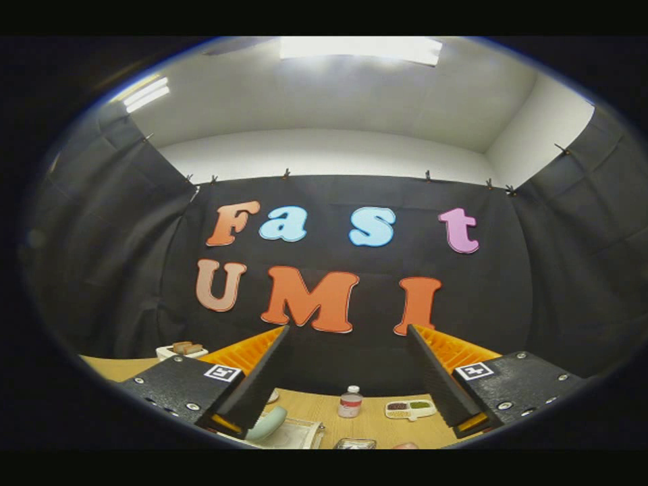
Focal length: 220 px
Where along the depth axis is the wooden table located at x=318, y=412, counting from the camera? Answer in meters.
0.416 m
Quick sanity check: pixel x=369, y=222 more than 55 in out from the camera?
no
